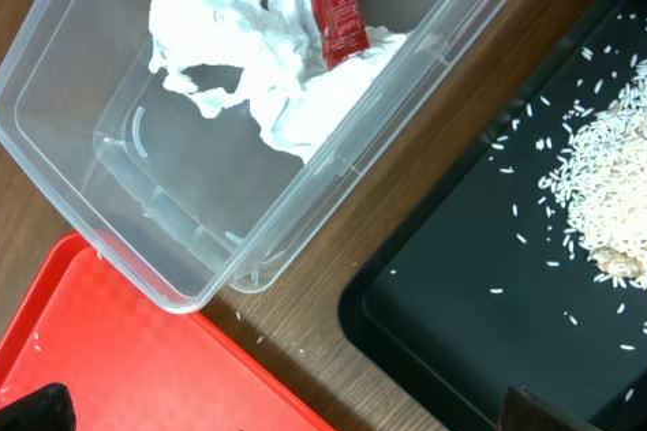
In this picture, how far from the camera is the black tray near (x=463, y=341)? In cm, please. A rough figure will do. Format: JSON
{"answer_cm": 28}
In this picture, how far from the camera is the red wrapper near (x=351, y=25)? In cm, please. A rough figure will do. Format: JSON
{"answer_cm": 25}
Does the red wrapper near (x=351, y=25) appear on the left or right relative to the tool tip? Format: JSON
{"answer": "right"}
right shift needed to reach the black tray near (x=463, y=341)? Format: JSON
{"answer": true}
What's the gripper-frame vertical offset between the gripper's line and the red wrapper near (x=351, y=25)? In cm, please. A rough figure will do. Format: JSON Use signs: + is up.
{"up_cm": 8}
